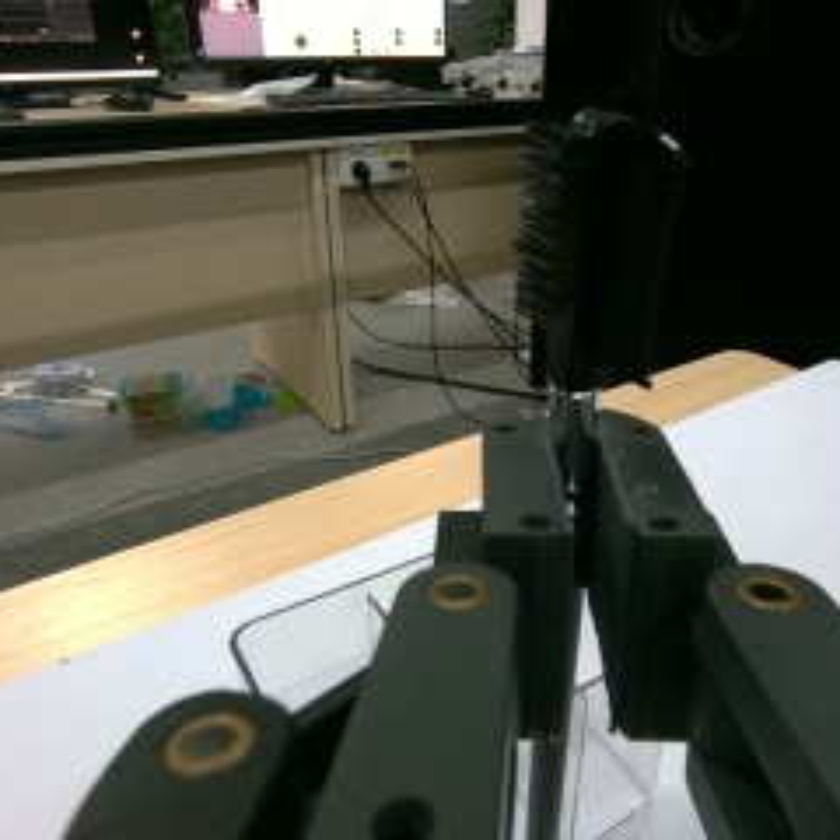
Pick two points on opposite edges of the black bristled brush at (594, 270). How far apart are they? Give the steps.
Actual size ≈ 3.6 cm
Endpoints: (579, 388), (614, 114)
Size in the image = sqrt((614 - 579)^2 + (388 - 114)^2) = 276 px
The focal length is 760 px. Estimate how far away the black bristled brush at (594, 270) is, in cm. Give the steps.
Distance = focal length * actual size / size in the image = 760 * 3.6 / 276 = 9.9 cm
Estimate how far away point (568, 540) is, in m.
0.082
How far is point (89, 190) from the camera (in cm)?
140.9
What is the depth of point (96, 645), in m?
0.353
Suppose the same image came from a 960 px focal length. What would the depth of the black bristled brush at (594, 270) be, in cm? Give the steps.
Distance = focal length * actual size / size in the image = 960 * 3.6 / 276 = 12.5 cm
